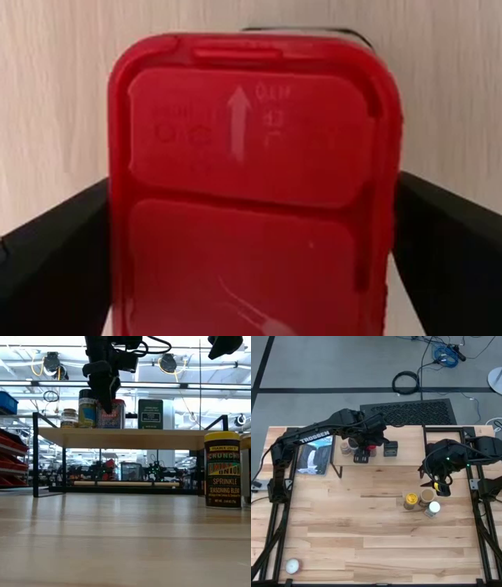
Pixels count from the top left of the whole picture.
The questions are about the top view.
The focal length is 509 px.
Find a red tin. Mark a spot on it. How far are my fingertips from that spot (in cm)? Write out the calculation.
Where the fingertips would meet: at (263, 197), depth: about 11.0 cm
Red tin: at (251, 213), depth: about 8.1 cm
Ahead = object depth - fingertip depth = 8.1 - 11.0 = -2.9 cm
Right of the fingertips: about -0.5 cm
Down from the fingertips: about -0.3 cm
Straight-line distance = sqrt(ahead^2 + right^2 + down^2) = sqrt((-2.9)^2 + (-0.5)^2 + (-0.3)^2) = 3.0 cm
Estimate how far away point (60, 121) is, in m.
0.181
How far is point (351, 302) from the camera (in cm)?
7.9
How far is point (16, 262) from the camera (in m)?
0.066
